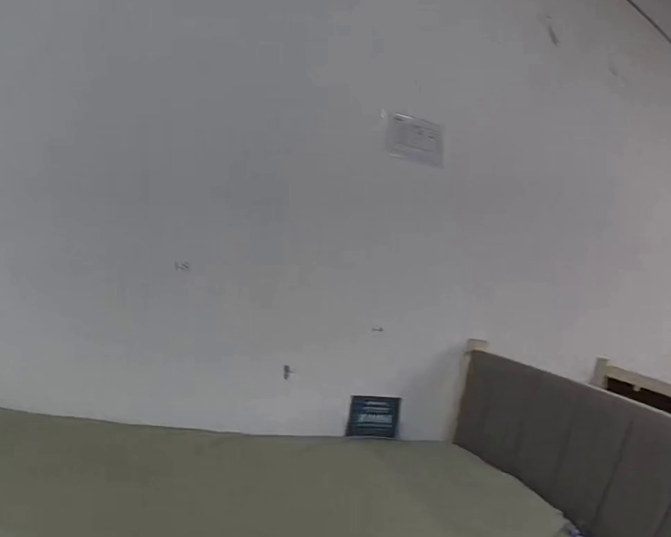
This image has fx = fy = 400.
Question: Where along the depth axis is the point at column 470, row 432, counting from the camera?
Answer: 112.6 cm

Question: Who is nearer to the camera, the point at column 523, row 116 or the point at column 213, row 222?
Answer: the point at column 213, row 222

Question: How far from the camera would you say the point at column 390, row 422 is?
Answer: 124.0 cm

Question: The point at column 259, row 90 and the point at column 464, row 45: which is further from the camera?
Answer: the point at column 464, row 45

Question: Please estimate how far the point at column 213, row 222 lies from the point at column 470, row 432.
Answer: 100.1 cm

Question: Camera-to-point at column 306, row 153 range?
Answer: 118.9 cm

